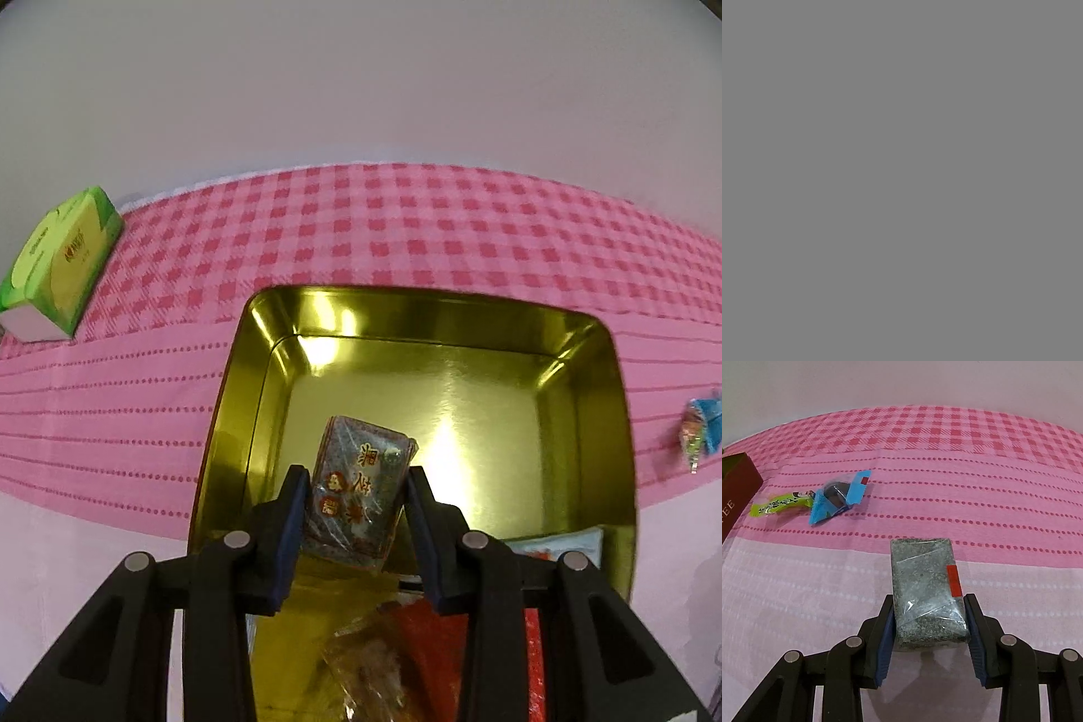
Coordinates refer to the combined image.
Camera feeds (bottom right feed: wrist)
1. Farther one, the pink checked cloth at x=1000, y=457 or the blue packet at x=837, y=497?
the pink checked cloth
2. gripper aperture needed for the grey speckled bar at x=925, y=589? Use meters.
roughly 0.036 m
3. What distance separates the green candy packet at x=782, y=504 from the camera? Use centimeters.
roughly 15.2 cm
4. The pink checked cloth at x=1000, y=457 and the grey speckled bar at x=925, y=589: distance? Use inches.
roughly 6.8 in
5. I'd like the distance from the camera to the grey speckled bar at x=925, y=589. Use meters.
roughly 0.110 m
